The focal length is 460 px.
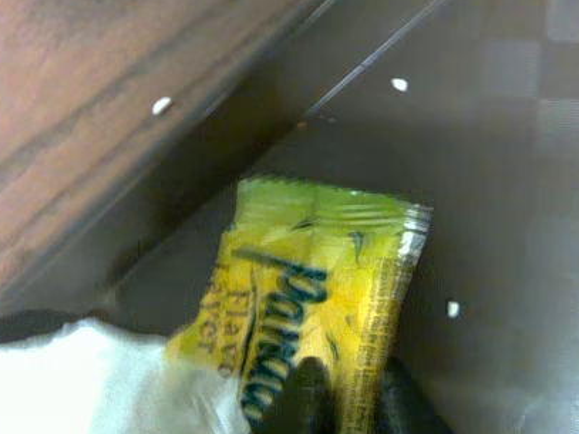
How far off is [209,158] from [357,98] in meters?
0.041

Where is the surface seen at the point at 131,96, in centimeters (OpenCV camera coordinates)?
(-4.3, -3.3, 13.2)

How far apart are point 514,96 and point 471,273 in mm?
40

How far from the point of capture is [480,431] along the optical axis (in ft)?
0.319

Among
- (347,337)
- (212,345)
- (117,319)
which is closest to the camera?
(347,337)

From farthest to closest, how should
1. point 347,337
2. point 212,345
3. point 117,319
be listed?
point 117,319 → point 212,345 → point 347,337

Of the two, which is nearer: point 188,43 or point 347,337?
point 347,337

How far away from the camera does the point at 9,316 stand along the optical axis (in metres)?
0.141

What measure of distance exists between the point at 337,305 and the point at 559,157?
57mm

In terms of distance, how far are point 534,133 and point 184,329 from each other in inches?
3.78

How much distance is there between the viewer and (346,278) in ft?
0.302

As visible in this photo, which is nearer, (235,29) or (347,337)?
(347,337)

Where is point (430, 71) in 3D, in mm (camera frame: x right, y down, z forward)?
(32, -33, 102)

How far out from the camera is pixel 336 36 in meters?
0.110

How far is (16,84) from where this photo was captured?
0.146 metres

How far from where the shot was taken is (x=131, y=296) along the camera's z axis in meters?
0.128

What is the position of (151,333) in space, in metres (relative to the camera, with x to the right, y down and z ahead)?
(-0.035, 0.030, 0.125)

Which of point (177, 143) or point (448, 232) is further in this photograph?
point (177, 143)

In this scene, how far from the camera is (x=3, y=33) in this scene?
0.149 m

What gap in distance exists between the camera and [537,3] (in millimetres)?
95

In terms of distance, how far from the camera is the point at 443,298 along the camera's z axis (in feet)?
0.330

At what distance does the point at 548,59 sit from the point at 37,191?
0.140 metres

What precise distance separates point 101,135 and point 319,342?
86 mm
